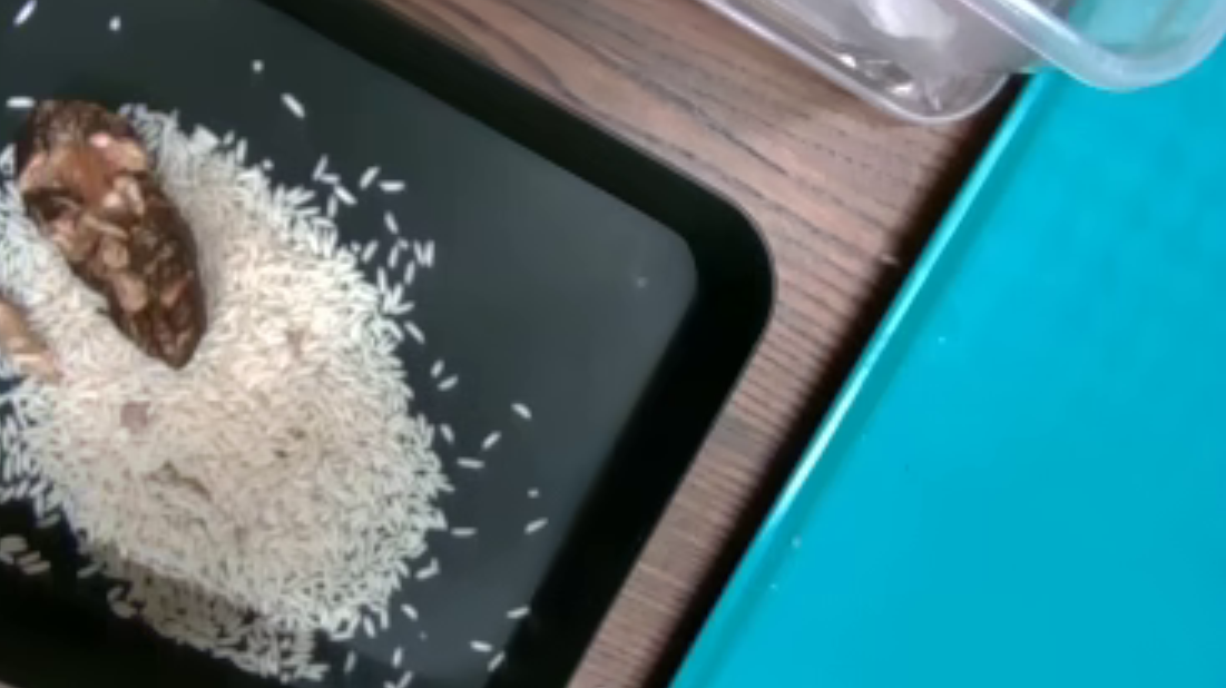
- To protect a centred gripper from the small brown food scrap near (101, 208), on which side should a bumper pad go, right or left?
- left
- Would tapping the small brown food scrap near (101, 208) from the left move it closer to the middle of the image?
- yes
